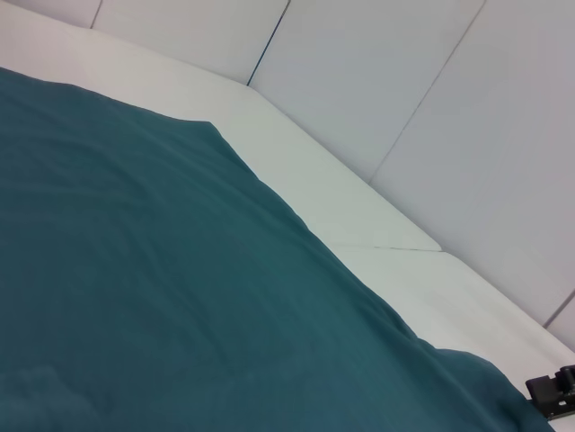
1. Point column 444, row 370 is how far from the camera (inches)? Digits only.
19.1
2. Which is nearest the camera out of point column 214, row 344 and point column 194, row 157?
point column 214, row 344
3. So is point column 26, row 40 further from the camera than 20 in, would you say?
Yes.
4. Please report how much more distance separates the camera from point column 95, row 76 than from point column 110, row 281. Use inches. Digits only.
13.8
